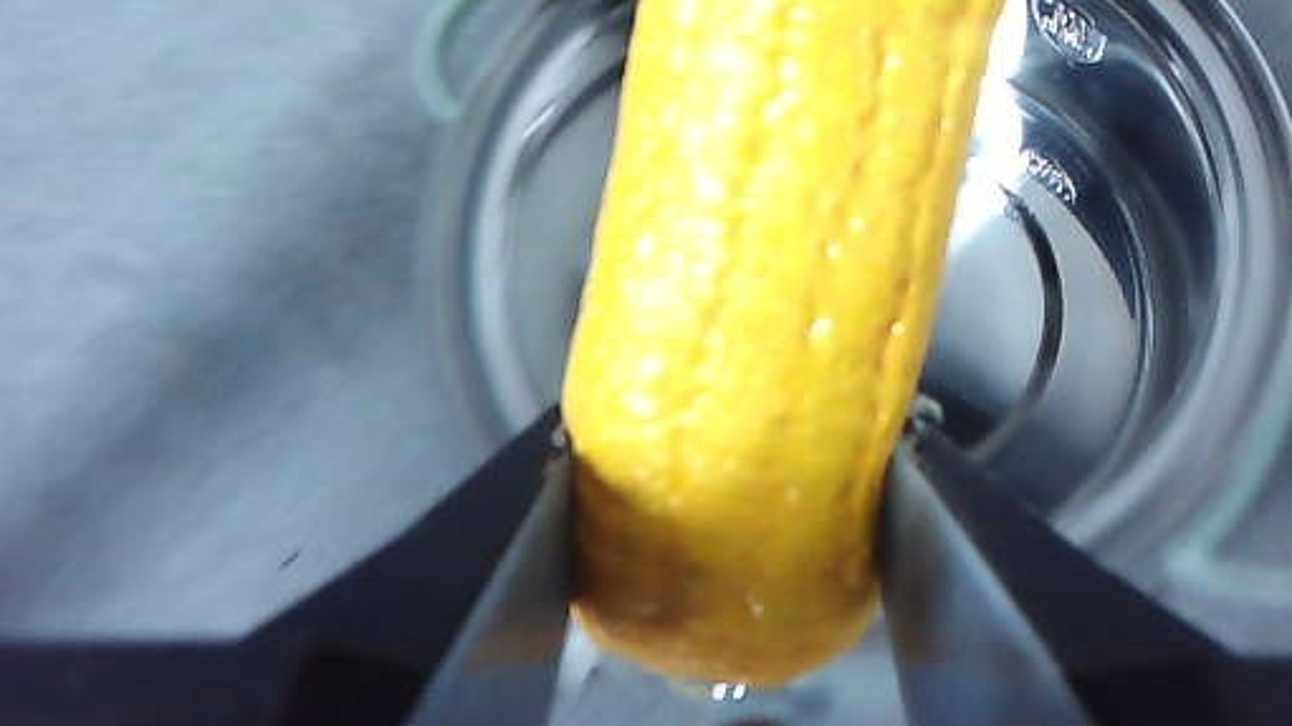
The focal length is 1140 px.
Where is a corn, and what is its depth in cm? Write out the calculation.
Position in the image: (800, 92)
Edges: (621, 98), (964, 162)
Apparent size = √((964 - 621)² + (162 - 98)²) = 349 px
True size ≈ 3.5 cm
Distance from the camera = focal length · true size / apparent size = 1140 · 3.5 / 349 = 11.4 cm
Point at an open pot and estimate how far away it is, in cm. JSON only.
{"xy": [1126, 269], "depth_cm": 37.0}
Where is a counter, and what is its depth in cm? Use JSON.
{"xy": [216, 120], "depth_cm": 52.1}
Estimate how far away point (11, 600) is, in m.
0.448
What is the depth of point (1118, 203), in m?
0.353
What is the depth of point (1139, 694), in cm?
6.9
